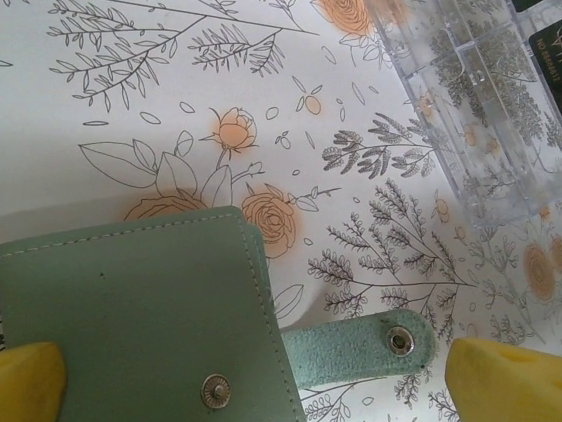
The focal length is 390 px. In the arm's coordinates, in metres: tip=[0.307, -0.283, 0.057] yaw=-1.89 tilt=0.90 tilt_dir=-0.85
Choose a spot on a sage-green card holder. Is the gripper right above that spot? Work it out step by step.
Sage-green card holder: pixel (155, 305)
Going straight down, the gripper lands at: (221, 354)
Gap right in the image ≈ -0.018 m
Gap up in the image ≈ 0.013 m
Image right, in the arm's axes = (cos(yaw), sin(yaw)) = (cos(-1.89), sin(-1.89)) = (-0.314, -0.949)
Image up, in the arm's axes = (-sin(yaw), cos(yaw)) = (0.949, -0.314)
Move = gap right * image right + gap up * image up = -0.018 * (-0.314, -0.949) + 0.013 * (0.949, -0.314) = (0.018, 0.013) m
New position = tip + move = (0.307, -0.283) + (0.018, 0.013) = (0.325, -0.270) m
Length of the move = sqrt(0.018^2 + 0.013^2) = 0.022 m
Lined up (within 0.02 m)? 0.022 >= 0.02, so no
